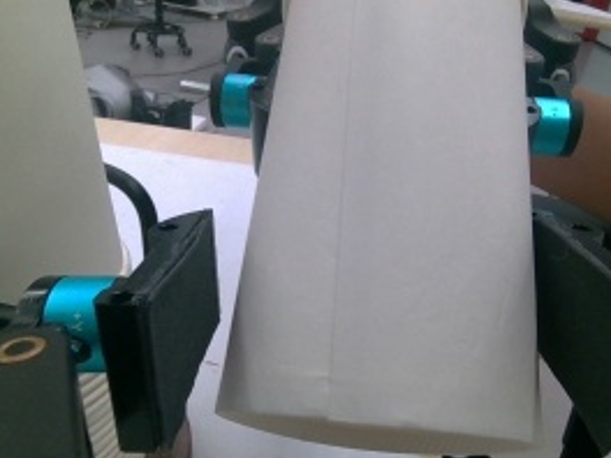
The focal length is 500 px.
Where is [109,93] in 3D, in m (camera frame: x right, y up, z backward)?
(-0.704, 0.488, -1.836)

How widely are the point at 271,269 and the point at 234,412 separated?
2.7cm

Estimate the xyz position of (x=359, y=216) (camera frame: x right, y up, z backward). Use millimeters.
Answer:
(10, 2, -93)

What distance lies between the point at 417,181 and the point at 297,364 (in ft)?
0.132

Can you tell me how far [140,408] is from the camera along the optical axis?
79mm

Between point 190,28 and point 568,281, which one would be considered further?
point 190,28

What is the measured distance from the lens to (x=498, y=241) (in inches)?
3.68

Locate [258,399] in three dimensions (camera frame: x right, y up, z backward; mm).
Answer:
(-8, -30, -88)

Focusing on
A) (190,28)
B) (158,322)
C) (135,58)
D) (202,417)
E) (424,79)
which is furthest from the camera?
(190,28)

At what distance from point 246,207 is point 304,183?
1.198 feet

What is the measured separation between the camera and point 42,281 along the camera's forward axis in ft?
0.291

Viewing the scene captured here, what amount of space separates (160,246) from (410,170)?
0.048 metres

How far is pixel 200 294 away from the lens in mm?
97

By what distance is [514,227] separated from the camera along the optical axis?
9.6cm

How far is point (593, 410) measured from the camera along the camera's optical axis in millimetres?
83

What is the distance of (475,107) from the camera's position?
3.95 inches

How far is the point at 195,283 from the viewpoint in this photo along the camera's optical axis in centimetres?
9.4

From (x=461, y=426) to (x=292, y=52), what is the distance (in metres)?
0.089

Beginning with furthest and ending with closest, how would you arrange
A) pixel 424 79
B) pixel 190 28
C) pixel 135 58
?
pixel 190 28 > pixel 135 58 > pixel 424 79

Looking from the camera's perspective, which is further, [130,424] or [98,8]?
[98,8]

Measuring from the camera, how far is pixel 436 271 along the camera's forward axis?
0.090 metres
